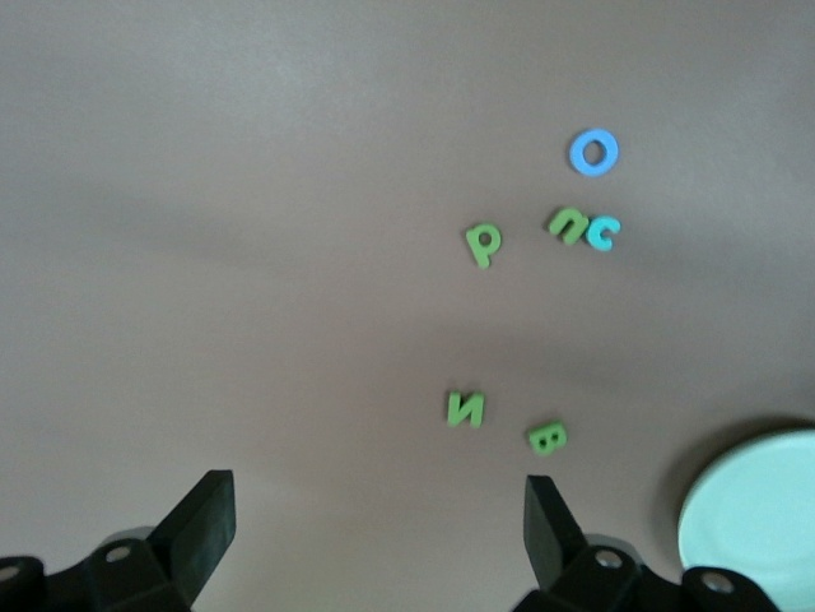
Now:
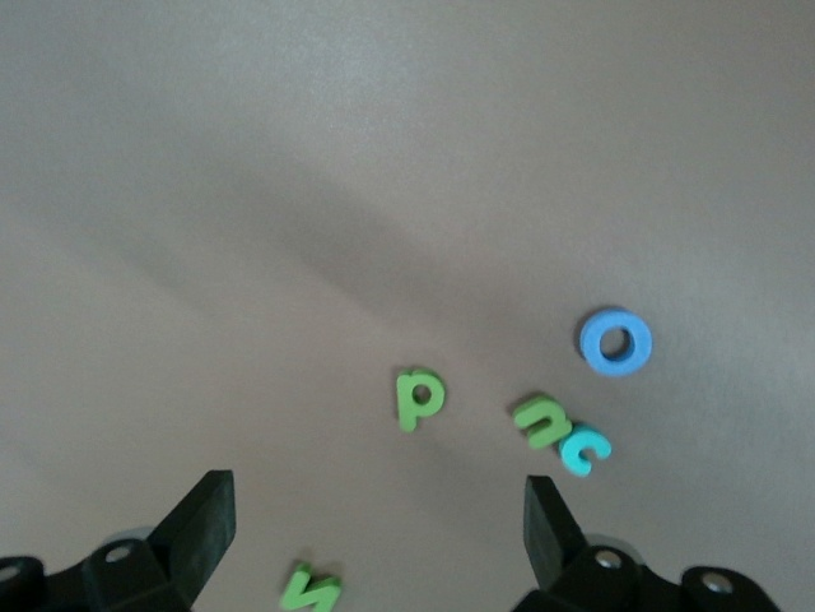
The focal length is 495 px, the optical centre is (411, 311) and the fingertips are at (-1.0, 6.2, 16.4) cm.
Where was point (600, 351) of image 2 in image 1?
[585, 161]
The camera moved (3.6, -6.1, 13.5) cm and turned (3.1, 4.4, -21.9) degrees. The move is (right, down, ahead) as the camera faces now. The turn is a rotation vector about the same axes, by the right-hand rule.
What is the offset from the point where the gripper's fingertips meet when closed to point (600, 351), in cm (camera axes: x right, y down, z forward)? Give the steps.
Same point in image 1: (585, 161)
Lens distortion: small
Corrected for the turn = (585, 161) rotated by (-3.1, -4.4, 21.9) degrees = (579, 258)
Shift in y = 258 − 351 = -93 px
Pixels from centre = 258 − 311 = -53 px
Depth = (focal length × move down − pixels from centre × move ahead) ÷ shift = (495 × (-6.1) − (-53) × 13.5) ÷ (-93) = (-3019.5 − (-715.5)) ÷ (-93) = -2304 ÷ (-93) = 24.8 cm
Right of the camera = (x − centre x) × depth ÷ focal length = (600 − 411) × 24.8 ÷ 495 = 9.5 cm
Down from the camera = (y − centre y) × depth ÷ focal length = (351 − 311) × 24.8 ÷ 495 = 2.0 cm
From the fingertips = (right, down, depth) − fingertips = (9.5, 2.0, 24.8) − (-1.0, 6.2, 16.4) = (10.5, -4.2, 8.4) cm
Would the fingertips close on that exact spot? no
